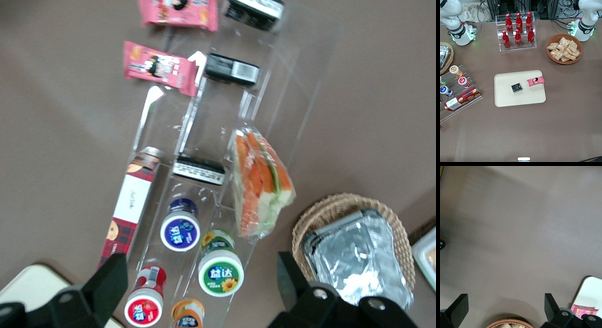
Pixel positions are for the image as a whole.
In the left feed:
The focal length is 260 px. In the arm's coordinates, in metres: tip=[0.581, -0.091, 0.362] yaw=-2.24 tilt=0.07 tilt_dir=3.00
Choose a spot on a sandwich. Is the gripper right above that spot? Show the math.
Sandwich: at (260, 183)
Where the gripper would land: (209, 171)
Error right in the picture: about 0.056 m
Error up in the picture: about 0.006 m (as if seen from straight overhead; perspective puts the point's pixel below the landing spot)
Picture right, in the arm's axes = (cos(yaw), sin(yaw)) = (cos(-2.24), sin(-2.24)) = (-0.620, -0.784)
Picture up, in the arm's axes = (-sin(yaw), cos(yaw)) = (0.784, -0.620)
Move = error right * picture right + error up * picture up = 0.056 * (-0.620, -0.784) + 0.006 * (0.784, -0.620) = (-0.030, -0.048) m
Goal = tip + move = (0.581, -0.091) + (-0.030, -0.048) = (0.551, -0.139) m
Distance to move = sqrt((-0.030)^2 + (-0.048)^2) = 0.057 m
Lined up (within 0.02 m)? 0.057 >= 0.02, so no
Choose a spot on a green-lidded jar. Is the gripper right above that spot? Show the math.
Green-lidded jar: at (220, 270)
Where the gripper would land: (209, 171)
Error right in the picture: about 0.013 m
Error up in the picture: about -0.103 m
Picture right, in the arm's axes = (cos(yaw), sin(yaw)) = (cos(-2.24), sin(-2.24)) = (-0.620, -0.784)
Picture up, in the arm's axes = (-sin(yaw), cos(yaw)) = (0.784, -0.620)
Move = error right * picture right + error up * picture up = 0.013 * (-0.620, -0.784) + (-0.103) * (0.784, -0.620) = (-0.089, 0.054) m
Goal = tip + move = (0.581, -0.091) + (-0.089, 0.054) = (0.492, -0.037) m
Distance to move = sqrt((-0.089)^2 + 0.054^2) = 0.104 m
Lined up (within 0.02 m)? 0.104 >= 0.02, so no
